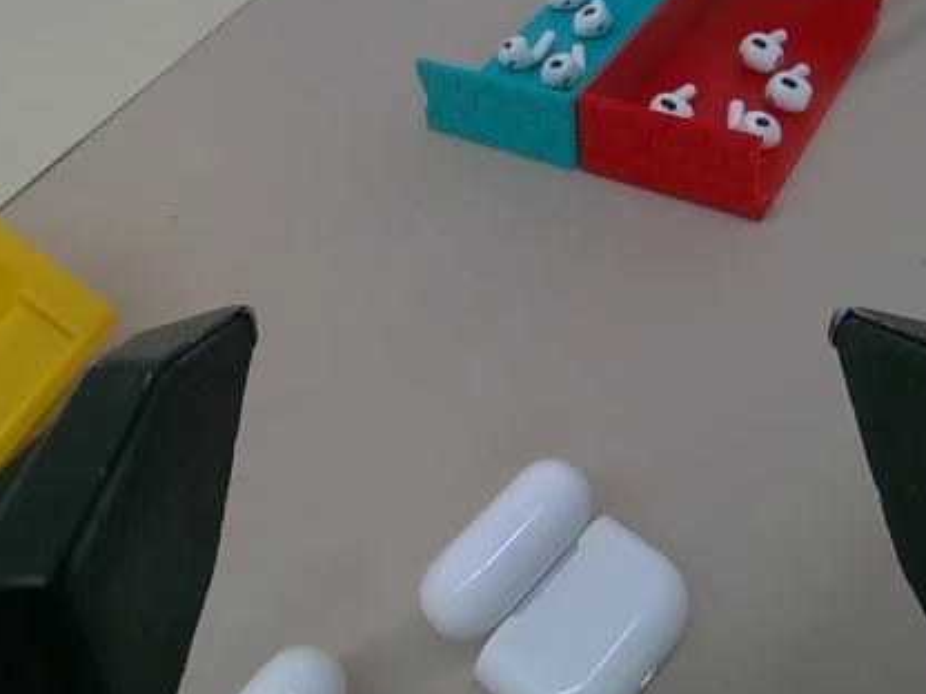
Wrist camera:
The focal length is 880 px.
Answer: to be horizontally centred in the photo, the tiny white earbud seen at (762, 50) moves left.
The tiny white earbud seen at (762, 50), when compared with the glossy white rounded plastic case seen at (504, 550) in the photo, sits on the right.
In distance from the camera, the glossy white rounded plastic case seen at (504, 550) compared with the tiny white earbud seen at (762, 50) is closer.
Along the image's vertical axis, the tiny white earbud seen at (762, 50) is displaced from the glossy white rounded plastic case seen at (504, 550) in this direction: up.
